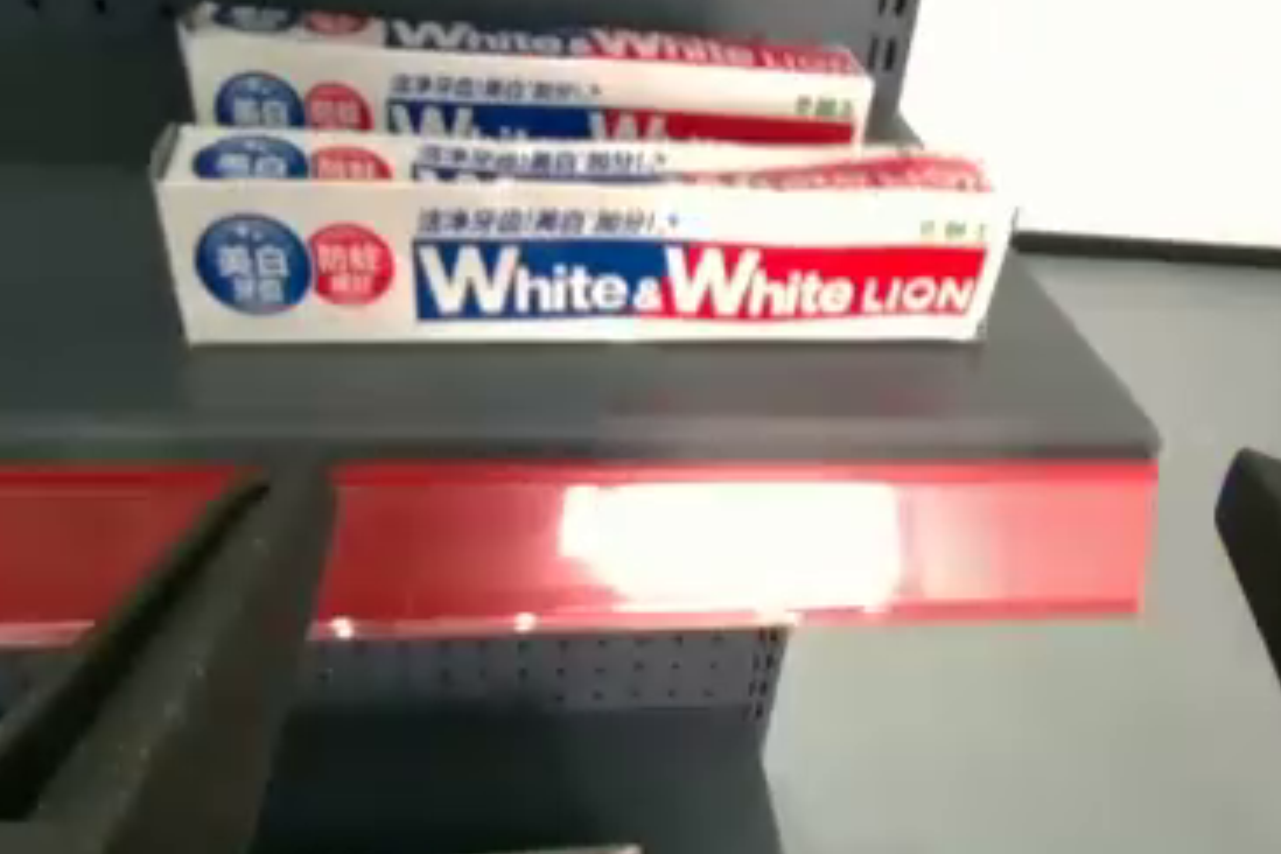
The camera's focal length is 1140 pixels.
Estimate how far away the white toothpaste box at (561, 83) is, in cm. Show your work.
True size: about 21.2 cm
Edges: (188, 63), (869, 100)
Size in pixels = sqrt((869 - 188)^2 + (100 - 63)^2) = 682 px
Depth = focal length * true size / size in pixels = 1140 * 21.2 / 682 = 35.4 cm
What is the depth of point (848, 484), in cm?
28.2
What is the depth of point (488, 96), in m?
0.356
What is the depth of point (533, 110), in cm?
36.1
